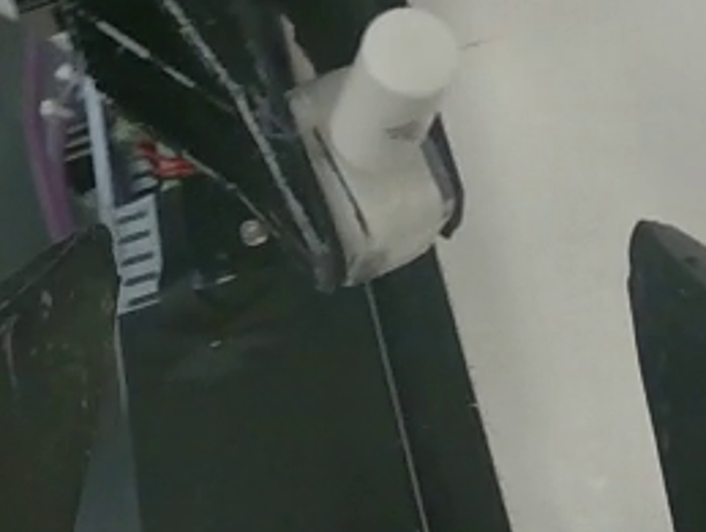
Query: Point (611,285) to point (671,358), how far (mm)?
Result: Around 377 mm.
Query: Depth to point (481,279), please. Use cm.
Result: Around 51.2 cm.
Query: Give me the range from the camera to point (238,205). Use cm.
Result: Around 54.3 cm.
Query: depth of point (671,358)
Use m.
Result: Around 0.128 m.
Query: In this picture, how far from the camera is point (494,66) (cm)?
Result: Around 54.1 cm.
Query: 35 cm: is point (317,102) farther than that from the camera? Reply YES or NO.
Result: NO.
